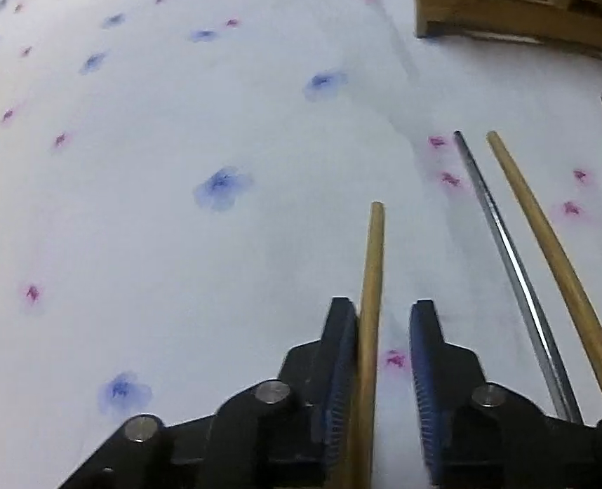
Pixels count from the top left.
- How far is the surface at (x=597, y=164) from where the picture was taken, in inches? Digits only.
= 5.5
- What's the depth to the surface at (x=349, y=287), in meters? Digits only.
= 0.130
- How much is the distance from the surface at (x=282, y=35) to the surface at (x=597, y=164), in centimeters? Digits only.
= 15.1
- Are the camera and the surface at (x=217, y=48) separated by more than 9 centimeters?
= Yep.
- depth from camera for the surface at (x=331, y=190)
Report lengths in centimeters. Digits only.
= 14.5
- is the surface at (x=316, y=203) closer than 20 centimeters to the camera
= Yep.
